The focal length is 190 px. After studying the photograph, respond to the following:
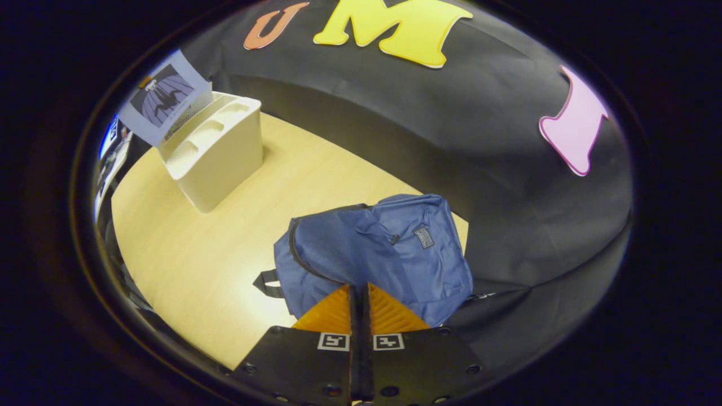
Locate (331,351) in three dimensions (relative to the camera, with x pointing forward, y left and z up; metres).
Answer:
(0.059, 0.011, -0.063)

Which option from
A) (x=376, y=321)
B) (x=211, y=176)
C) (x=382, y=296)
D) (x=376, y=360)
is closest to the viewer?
(x=376, y=360)

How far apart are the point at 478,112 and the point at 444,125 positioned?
78 mm

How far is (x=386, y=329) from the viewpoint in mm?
82

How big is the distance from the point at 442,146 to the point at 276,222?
0.37 m

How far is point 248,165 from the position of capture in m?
0.33

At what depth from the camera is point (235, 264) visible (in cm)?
27.2

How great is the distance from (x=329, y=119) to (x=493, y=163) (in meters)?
0.40

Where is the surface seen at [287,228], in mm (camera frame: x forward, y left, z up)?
(333, 131, -16)

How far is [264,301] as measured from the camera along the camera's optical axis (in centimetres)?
25.6

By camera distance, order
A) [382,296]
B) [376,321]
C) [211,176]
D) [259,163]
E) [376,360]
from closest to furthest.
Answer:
1. [376,360]
2. [376,321]
3. [382,296]
4. [211,176]
5. [259,163]

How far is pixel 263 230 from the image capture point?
0.32 metres

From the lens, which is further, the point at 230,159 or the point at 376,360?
the point at 230,159

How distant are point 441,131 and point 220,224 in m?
0.48

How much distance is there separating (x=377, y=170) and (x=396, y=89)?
0.25m

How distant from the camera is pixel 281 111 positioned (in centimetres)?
46.3

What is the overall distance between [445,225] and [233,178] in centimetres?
44.0

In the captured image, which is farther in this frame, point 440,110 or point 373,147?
point 373,147

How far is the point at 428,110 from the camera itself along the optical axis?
27.2 cm

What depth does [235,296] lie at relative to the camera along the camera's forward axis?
0.24 metres

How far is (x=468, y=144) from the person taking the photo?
0.910ft

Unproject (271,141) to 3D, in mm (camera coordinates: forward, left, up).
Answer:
(436, 238, 249)

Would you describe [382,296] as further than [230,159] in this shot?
No
